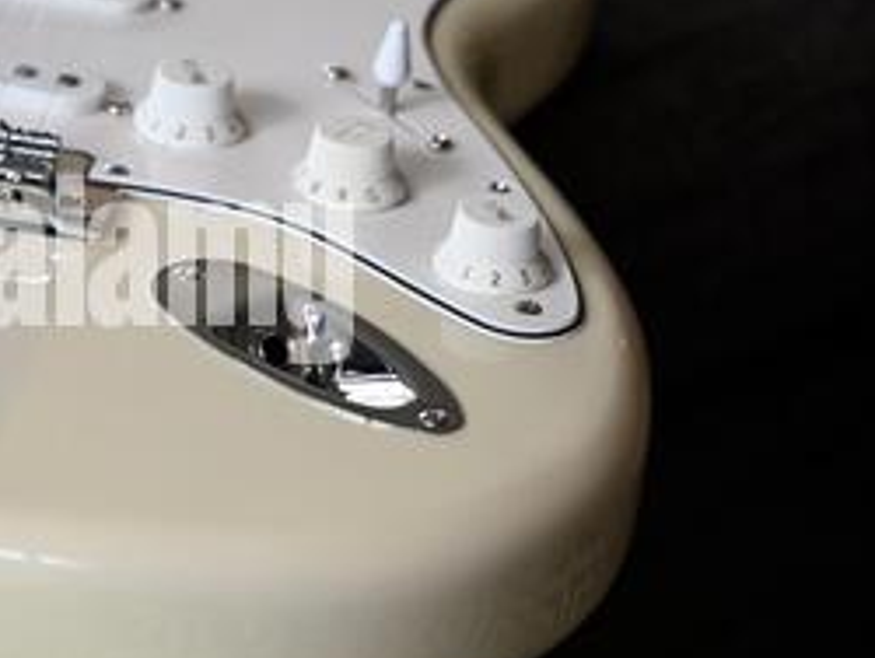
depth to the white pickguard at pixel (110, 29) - 0.710m.
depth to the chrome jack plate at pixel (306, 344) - 0.608m.
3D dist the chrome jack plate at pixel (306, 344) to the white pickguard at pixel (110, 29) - 0.134m.
